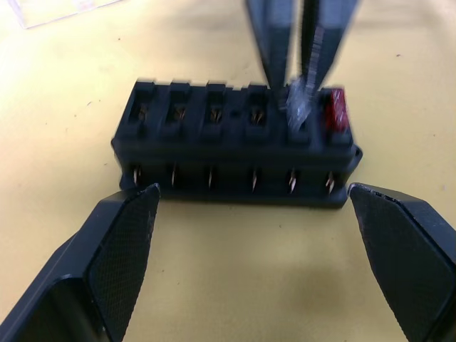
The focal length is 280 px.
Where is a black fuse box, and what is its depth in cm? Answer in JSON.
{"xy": [211, 142], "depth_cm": 10.6}
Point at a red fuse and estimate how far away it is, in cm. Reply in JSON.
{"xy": [336, 114], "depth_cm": 10.3}
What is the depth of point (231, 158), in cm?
10.6
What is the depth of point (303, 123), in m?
0.105
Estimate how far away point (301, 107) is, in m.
0.102
